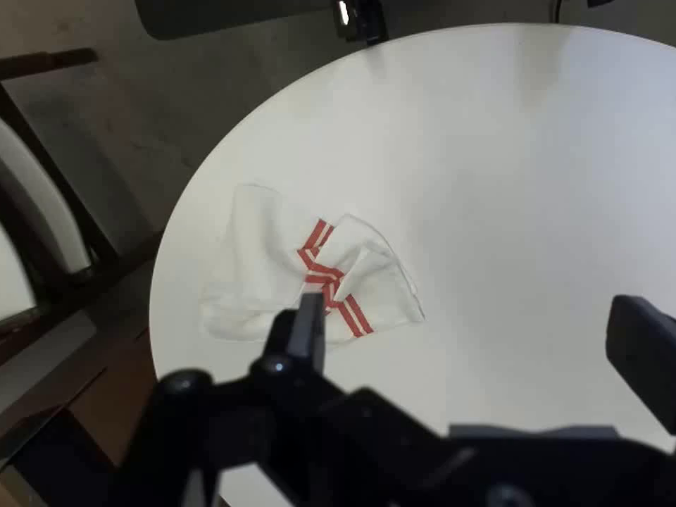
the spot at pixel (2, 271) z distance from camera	100.4 cm
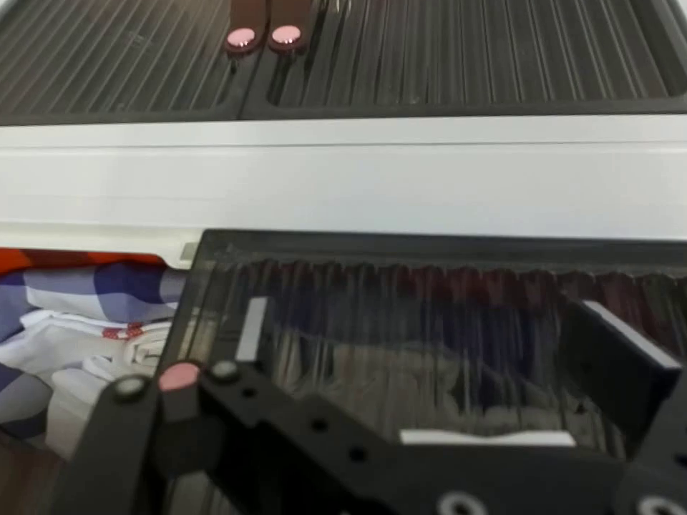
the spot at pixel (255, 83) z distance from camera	25.8 cm
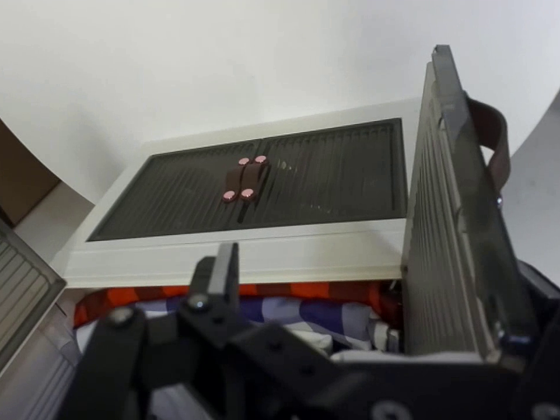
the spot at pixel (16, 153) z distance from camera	134.8 cm
